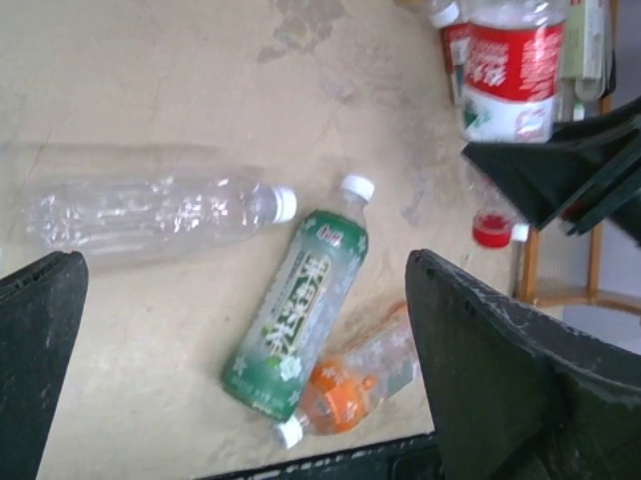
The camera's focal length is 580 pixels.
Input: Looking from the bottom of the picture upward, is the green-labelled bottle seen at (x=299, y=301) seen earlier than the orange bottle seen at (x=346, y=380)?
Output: no
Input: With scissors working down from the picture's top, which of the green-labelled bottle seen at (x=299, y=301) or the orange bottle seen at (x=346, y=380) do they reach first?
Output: the green-labelled bottle
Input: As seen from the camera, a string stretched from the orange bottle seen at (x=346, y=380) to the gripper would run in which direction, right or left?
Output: left
